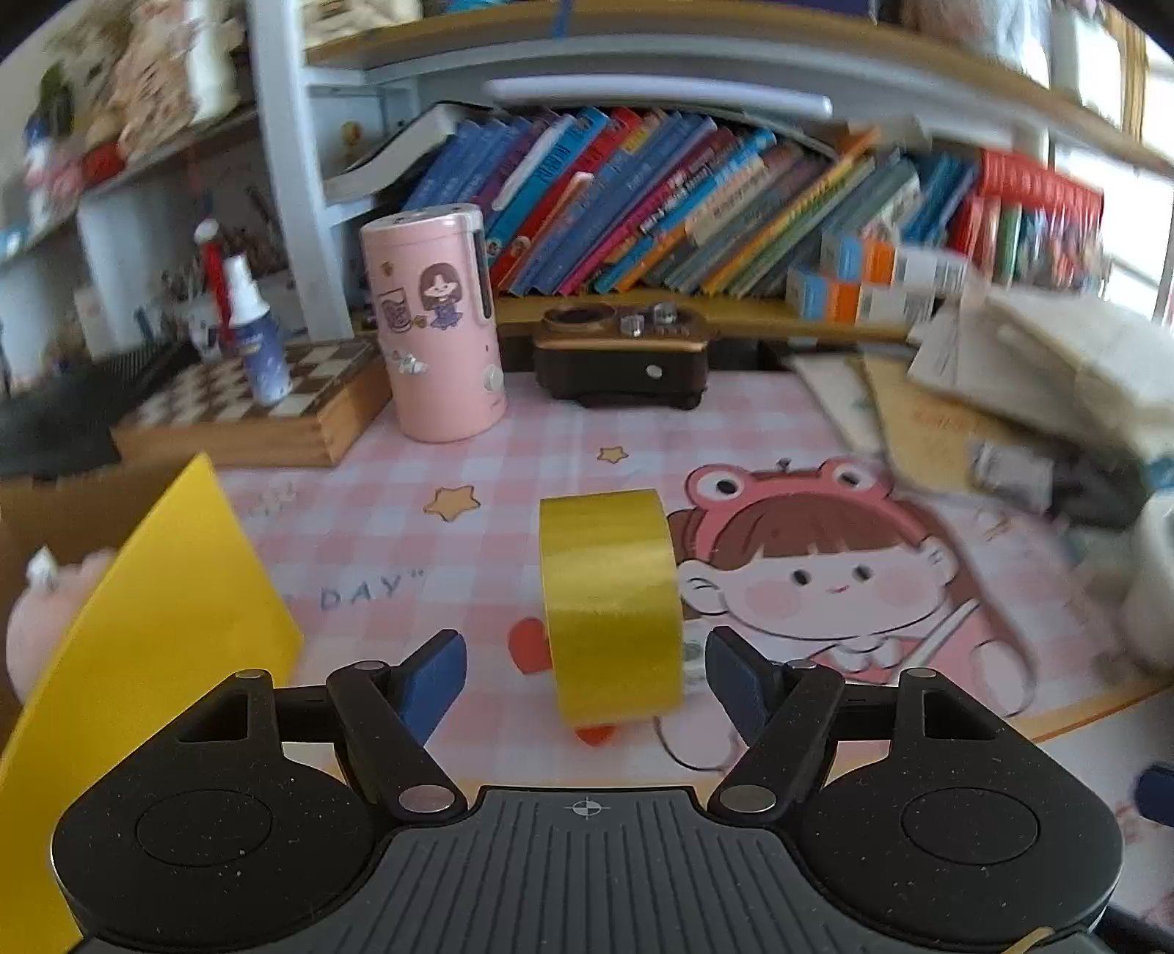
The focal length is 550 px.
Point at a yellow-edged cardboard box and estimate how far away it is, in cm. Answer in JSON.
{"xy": [185, 610], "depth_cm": 15.9}
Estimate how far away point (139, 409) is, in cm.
39.9
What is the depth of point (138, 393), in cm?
42.5
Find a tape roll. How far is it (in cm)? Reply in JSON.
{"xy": [609, 568], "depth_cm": 16.7}
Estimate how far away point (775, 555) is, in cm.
27.9
